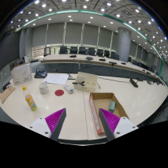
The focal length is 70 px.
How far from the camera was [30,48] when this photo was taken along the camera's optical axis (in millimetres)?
3434

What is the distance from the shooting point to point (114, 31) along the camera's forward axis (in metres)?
4.211

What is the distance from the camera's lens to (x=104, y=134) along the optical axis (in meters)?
0.324

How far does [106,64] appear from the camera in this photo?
193.5 centimetres

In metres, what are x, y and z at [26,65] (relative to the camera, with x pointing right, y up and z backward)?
(-0.704, 0.221, -0.592)

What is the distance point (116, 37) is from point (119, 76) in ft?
16.442

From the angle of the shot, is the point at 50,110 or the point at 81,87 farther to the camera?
the point at 81,87

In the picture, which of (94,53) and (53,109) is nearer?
(53,109)

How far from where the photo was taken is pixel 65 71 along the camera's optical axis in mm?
2272

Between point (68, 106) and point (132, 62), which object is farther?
point (132, 62)

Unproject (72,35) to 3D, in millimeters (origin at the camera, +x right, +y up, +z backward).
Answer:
(-872, 3662, -4148)

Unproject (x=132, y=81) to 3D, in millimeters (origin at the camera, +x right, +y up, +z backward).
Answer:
(796, 37, -934)

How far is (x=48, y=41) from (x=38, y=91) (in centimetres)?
516.1

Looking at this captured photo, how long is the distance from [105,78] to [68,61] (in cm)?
128.7

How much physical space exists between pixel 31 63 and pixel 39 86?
5.182 meters

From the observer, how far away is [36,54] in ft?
13.691

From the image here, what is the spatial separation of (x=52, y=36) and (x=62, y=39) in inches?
33.65

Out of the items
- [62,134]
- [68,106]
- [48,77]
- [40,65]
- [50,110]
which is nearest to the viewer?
[62,134]

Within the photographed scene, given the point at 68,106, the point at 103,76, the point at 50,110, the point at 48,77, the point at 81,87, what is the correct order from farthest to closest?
1. the point at 103,76
2. the point at 48,77
3. the point at 81,87
4. the point at 68,106
5. the point at 50,110

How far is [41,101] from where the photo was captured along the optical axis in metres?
0.495

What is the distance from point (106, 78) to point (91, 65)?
3.997 feet

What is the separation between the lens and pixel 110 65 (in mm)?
1961

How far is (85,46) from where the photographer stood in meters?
4.909
